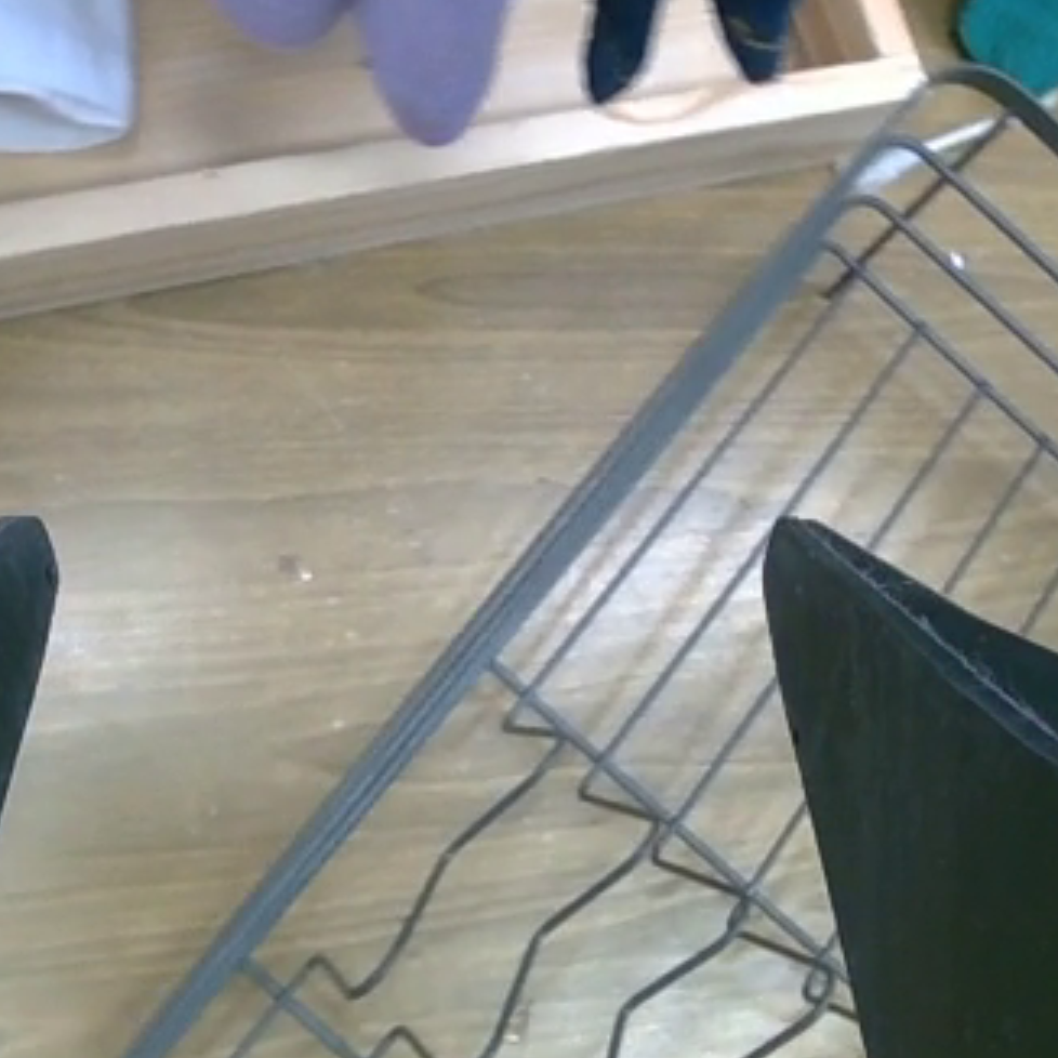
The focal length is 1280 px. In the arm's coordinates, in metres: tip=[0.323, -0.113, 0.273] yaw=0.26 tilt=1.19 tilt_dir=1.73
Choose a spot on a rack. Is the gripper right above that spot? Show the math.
Rack: pixel (550, 923)
Spot straight below the gripper: (243, 692)
Gap right in the image ≈ 0.096 m
Gap up in the image ≈ -0.069 m
Image right, in the arm's axes = (cos(yaw), sin(yaw)) = (cos(0.26), sin(0.26)) = (0.966, 0.257)
Image up, in the arm's axes = (-sin(yaw), cos(yaw)) = (-0.257, 0.966)
Move = gap right × image right + gap up × image up = 0.096 × (0.966, 0.257) + (-0.069) × (-0.257, 0.966) = (0.110, -0.042) m
Goal = tip + move = (0.323, -0.113) + (0.110, -0.042) = (0.433, -0.155) m
Length of the move = √(0.110² + (-0.042)²) = 0.118 m
Lined up (within 0.02 m)? 0.118 ≥ 0.02, so no
